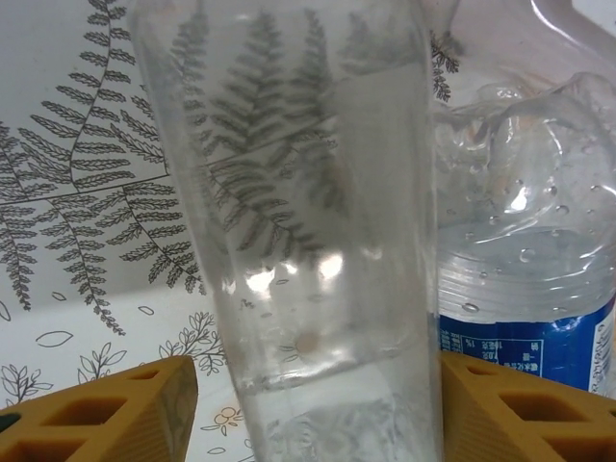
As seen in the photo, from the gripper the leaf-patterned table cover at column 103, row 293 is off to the left.
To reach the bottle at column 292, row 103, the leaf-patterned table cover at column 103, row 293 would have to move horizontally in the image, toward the right.
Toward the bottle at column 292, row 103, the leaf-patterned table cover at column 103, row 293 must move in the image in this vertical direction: up.
